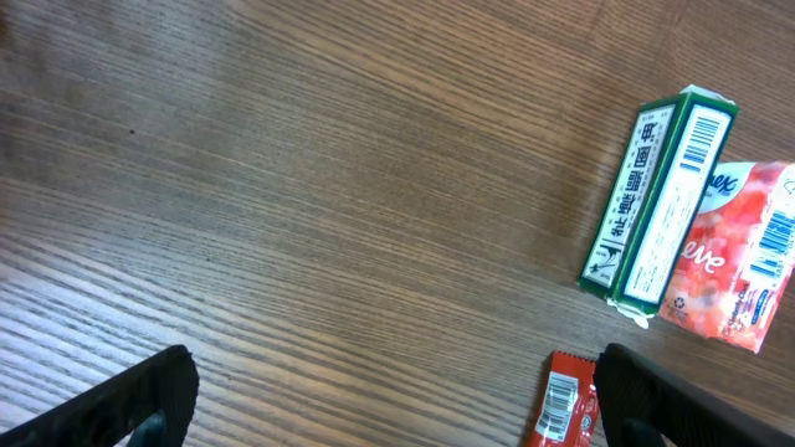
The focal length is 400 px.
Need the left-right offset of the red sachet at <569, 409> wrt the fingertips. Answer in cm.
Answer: 8.8 cm right
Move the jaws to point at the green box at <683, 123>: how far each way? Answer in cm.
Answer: 11.9 cm right; 3.7 cm up
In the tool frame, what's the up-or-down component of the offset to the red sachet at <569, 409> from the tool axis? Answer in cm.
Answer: 10.2 cm down
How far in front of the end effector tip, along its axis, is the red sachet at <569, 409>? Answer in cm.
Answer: 7.1 cm
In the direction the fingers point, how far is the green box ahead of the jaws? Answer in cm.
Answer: 9.7 cm
